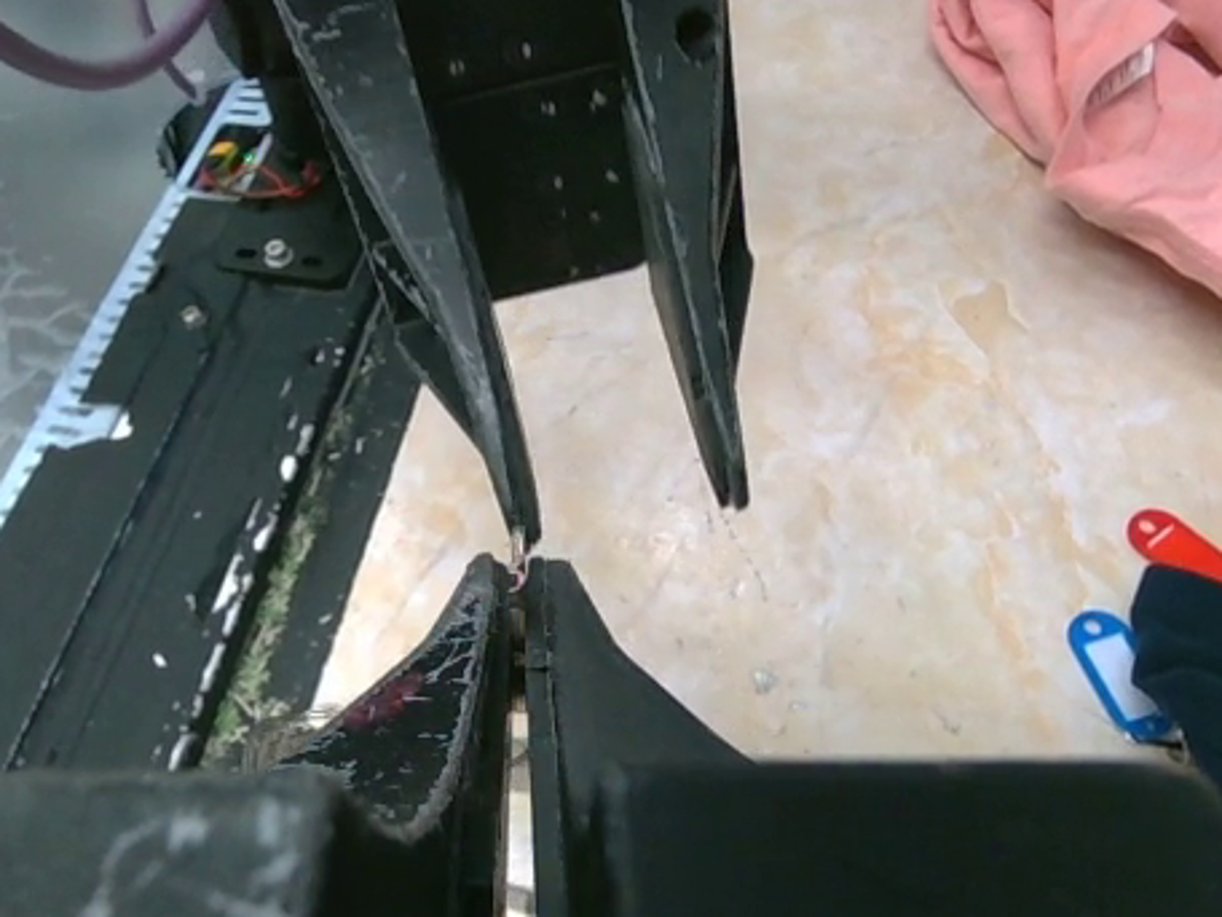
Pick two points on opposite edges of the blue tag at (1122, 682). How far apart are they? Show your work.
Actual size ~ 4.7 cm
Opposite edges: (1088, 613), (1150, 738)
Size in the image = sqrt((1150 - 1088)**2 + (738 - 613)**2) = 140 px
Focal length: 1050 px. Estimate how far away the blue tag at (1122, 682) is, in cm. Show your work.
Depth = focal length * actual size / size in the image = 1050 * 4.7 / 140 = 35.2 cm
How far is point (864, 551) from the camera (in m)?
0.412
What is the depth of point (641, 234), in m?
0.231
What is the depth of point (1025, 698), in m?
0.375
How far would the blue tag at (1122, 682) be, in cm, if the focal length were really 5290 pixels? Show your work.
Depth = focal length * actual size / size in the image = 5290 * 4.7 / 140 = 177.6 cm
